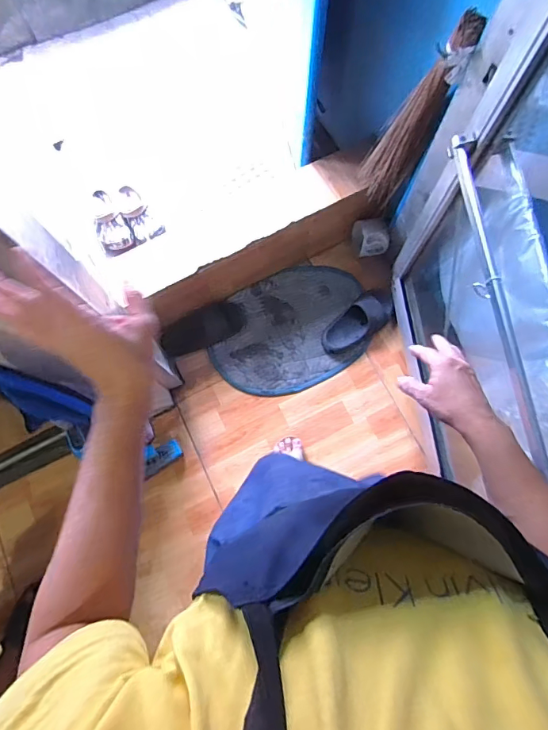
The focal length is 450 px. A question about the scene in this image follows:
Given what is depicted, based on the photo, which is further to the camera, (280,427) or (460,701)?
(280,427)

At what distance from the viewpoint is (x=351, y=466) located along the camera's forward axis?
143.4 cm

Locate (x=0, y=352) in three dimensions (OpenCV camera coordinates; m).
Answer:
(-0.384, -0.020, 0.617)

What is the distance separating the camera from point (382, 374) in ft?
4.857

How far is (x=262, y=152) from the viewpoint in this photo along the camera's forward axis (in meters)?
1.594

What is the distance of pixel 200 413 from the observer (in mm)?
1441

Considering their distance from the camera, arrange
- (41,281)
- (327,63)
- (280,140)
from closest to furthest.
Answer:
1. (41,281)
2. (327,63)
3. (280,140)

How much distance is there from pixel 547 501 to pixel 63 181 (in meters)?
1.720

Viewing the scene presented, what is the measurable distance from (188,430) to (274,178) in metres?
0.902

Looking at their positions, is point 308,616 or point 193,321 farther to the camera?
point 193,321

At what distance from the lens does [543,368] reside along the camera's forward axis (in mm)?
738

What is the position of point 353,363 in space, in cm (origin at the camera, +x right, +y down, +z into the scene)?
(26.0, -1.1, 147.5)

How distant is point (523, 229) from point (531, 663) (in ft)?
2.445

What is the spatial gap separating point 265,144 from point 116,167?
1.837 feet

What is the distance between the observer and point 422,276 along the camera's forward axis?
1323 mm

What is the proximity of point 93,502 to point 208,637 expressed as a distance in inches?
6.96

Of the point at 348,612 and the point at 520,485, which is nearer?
the point at 348,612

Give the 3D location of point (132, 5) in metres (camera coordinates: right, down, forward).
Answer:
(-0.647, -1.649, 1.919)

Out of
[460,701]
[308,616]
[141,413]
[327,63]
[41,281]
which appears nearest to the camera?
[460,701]

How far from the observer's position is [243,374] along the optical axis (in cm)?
145.6

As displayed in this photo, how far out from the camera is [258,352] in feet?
4.872

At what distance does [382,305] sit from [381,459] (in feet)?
1.684

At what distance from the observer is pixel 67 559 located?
37.2 centimetres
